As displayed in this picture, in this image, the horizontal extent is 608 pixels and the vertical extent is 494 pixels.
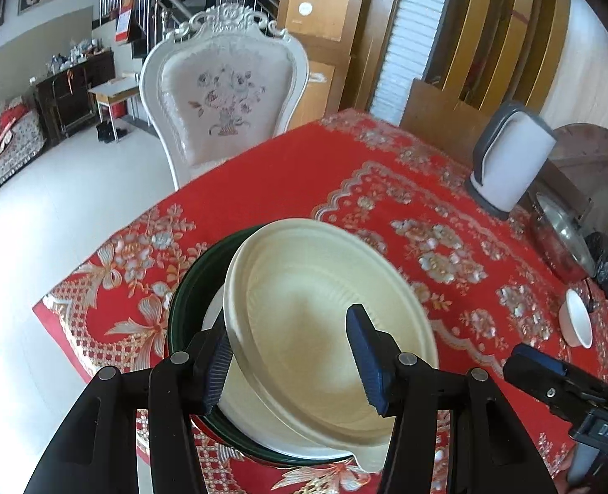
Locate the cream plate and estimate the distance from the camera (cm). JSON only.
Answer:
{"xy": [328, 334], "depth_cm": 15.7}

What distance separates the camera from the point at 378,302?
0.598 feet

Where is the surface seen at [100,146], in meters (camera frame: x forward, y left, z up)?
(1.636, 1.809, 0.911)

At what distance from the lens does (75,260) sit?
958 mm

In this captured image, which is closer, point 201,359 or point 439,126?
point 201,359

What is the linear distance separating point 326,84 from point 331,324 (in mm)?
1096

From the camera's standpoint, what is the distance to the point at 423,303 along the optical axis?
27.5cm

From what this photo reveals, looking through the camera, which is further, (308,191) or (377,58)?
(377,58)

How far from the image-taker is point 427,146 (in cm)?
60.5

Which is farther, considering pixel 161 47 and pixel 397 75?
pixel 397 75

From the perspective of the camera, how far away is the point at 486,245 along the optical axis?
1.232ft

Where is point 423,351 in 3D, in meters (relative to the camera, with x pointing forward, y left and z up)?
(0.152, -0.082, -0.071)

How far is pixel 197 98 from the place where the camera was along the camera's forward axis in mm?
566

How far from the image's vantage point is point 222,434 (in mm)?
103

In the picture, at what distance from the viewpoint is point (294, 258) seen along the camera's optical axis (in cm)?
16.3

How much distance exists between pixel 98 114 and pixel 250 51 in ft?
8.481

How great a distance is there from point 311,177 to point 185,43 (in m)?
0.512

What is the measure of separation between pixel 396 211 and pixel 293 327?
11.43 inches
